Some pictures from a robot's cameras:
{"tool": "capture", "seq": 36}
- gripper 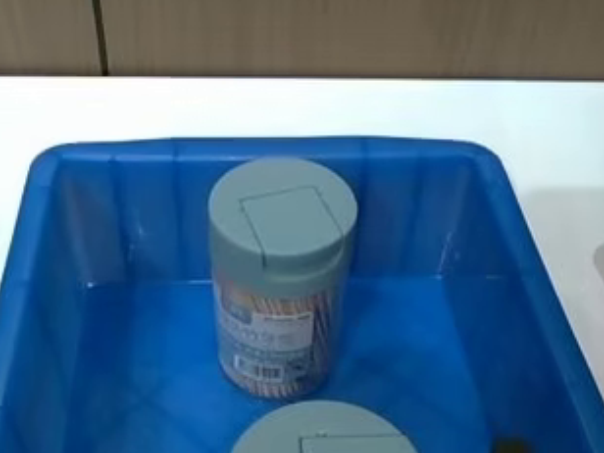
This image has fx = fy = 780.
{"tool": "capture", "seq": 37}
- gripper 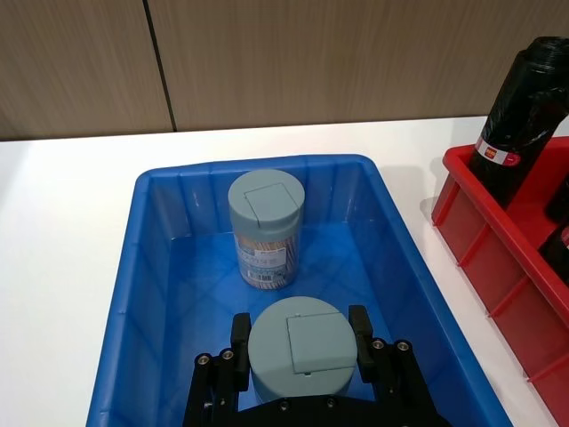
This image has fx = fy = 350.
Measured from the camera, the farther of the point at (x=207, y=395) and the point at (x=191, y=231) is the point at (x=191, y=231).
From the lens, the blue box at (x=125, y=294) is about 18.1cm away.
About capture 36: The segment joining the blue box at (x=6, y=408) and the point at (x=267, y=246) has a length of 8.6cm.
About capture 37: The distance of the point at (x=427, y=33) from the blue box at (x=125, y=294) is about 39.5cm.
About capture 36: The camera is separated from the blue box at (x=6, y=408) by 20.7cm.
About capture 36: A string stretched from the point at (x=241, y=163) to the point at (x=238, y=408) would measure 9.2cm.
